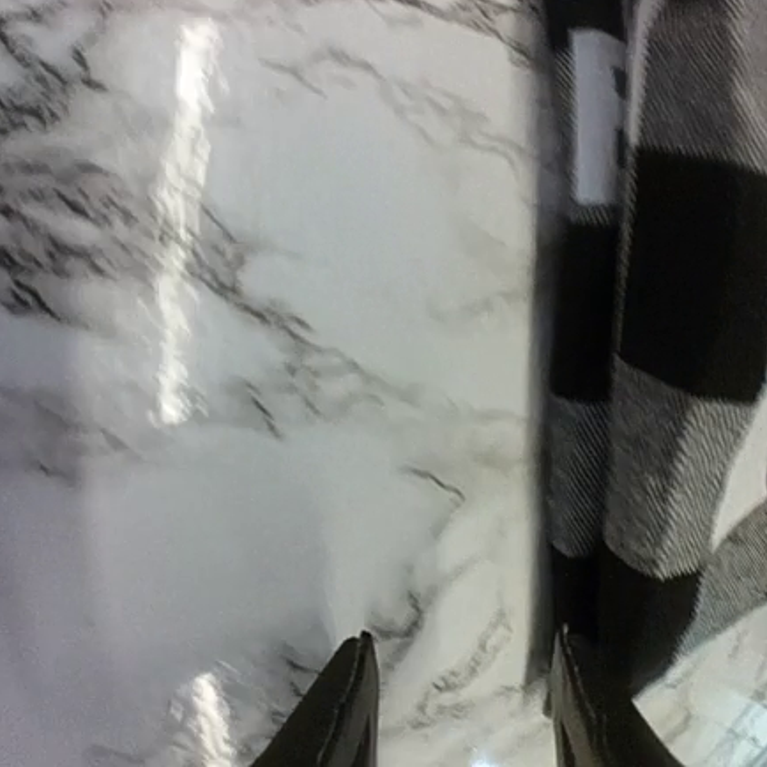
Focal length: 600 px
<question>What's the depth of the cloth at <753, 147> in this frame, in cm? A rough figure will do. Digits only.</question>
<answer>9</answer>
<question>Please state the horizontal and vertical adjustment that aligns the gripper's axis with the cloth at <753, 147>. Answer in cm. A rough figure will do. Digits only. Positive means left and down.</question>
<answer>(-5, -8)</answer>
